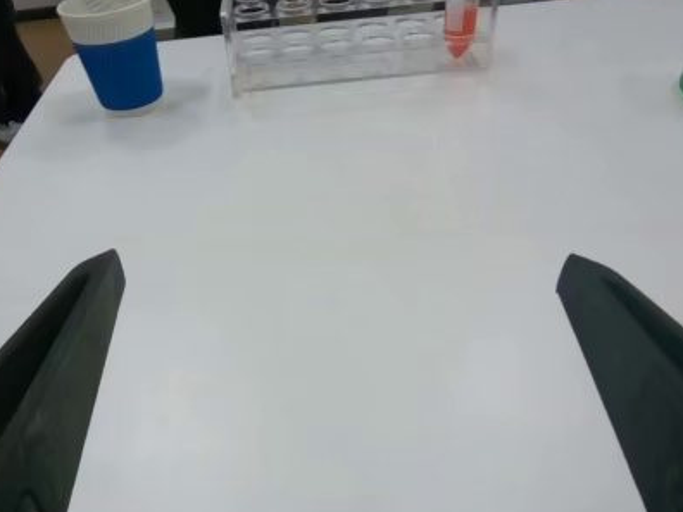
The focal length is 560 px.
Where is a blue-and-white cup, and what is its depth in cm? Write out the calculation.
Location: (112, 37)
Opposite edges: (80, 55), (156, 45)
Apparent size = sqrt((156 - 80)^2 + (55 - 45)^2) = 77 px
True size ≈ 6.2 cm
Distance = focal length * true size / apparent size = 560 * 6.2 / 77 = 45.1 cm
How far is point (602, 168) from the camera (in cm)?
38.3
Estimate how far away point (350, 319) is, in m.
0.297
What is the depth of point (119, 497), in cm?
23.4
